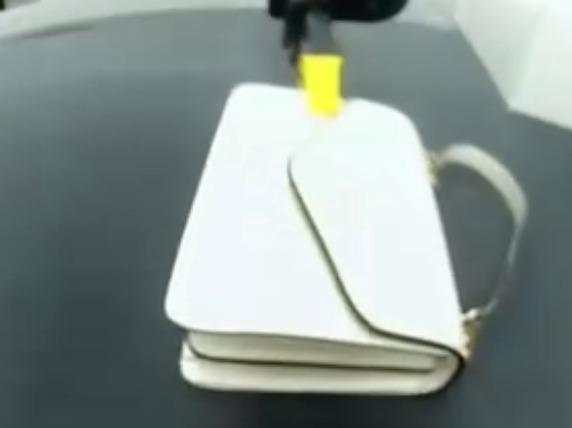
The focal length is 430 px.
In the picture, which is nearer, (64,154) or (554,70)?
(64,154)

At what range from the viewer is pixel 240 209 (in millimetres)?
211

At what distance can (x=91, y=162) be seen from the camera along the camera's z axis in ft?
1.11

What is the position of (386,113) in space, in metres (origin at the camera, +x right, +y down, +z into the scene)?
(0.068, -0.072, 0.293)

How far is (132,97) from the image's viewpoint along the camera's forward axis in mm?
421

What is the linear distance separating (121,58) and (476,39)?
1.646 ft

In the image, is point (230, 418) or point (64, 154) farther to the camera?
point (64, 154)

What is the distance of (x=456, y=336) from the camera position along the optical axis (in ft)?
0.55

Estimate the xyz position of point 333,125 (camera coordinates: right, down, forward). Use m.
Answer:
(0.029, -0.056, 0.268)

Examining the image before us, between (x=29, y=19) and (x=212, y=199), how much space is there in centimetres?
82.3

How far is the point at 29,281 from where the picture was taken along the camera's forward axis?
247mm

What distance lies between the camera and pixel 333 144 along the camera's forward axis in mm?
252

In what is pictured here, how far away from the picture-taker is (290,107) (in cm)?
28.7

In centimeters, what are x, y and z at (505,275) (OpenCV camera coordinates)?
(14.9, 3.6, 26.9)

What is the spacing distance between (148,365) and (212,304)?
0.230 feet

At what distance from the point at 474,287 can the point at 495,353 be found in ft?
0.16

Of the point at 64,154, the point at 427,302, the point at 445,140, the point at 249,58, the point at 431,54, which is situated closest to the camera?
the point at 427,302

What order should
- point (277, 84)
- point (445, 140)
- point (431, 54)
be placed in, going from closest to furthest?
point (445, 140) → point (277, 84) → point (431, 54)

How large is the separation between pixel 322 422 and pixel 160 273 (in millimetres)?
131

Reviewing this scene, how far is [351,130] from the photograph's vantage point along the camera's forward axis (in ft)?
0.87

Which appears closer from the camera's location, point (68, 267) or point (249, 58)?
point (68, 267)

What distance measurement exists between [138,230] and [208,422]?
0.14 meters

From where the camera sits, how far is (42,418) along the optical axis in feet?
0.60
